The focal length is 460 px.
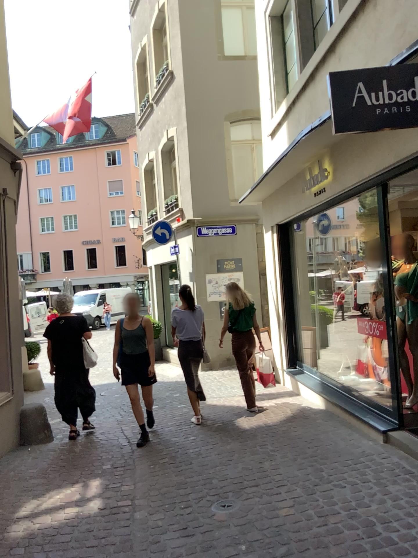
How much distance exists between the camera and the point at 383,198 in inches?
160

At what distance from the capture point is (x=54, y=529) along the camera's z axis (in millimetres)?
2990

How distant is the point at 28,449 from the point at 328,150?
438cm

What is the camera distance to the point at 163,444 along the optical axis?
480 cm

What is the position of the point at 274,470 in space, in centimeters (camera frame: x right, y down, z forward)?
(51, 154, 369)

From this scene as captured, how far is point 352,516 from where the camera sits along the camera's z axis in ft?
9.23

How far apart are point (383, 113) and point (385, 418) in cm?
282

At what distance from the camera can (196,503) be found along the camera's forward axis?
3266 mm

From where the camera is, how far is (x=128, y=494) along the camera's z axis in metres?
3.54

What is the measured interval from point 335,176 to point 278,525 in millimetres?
3214

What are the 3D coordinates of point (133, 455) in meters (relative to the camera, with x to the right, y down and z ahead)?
(-0.76, 1.76, 4.58)

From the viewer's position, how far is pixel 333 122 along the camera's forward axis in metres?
2.80

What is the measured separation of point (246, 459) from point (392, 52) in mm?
3452

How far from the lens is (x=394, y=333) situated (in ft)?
13.2

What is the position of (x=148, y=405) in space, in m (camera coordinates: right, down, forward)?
(-0.65, 1.35, 4.88)

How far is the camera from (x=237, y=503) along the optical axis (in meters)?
3.18
